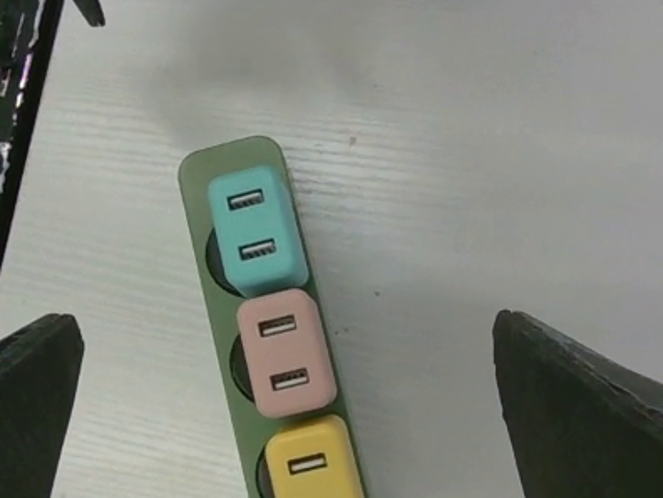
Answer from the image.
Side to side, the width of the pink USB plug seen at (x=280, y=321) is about 2.7 cm.
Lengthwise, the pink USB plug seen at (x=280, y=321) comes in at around 4.0 cm.
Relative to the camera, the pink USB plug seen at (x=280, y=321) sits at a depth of 24.4 cm.
